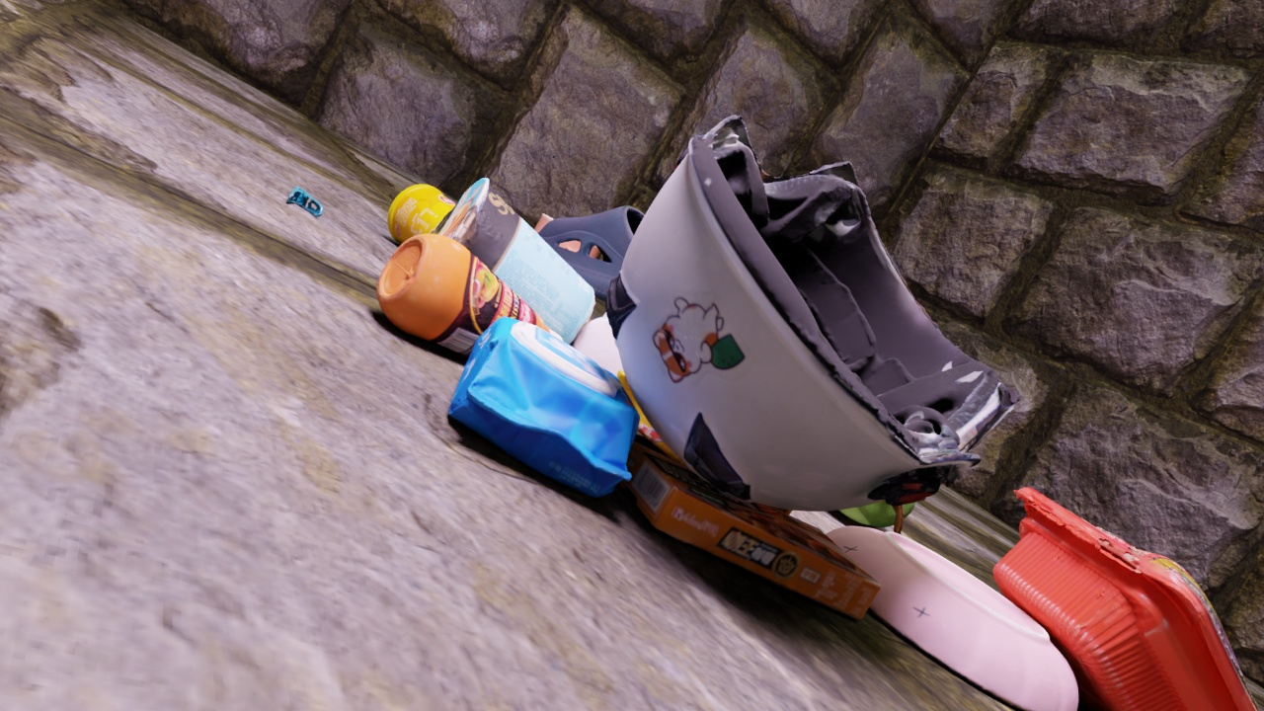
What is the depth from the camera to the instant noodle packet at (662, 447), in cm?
65.1
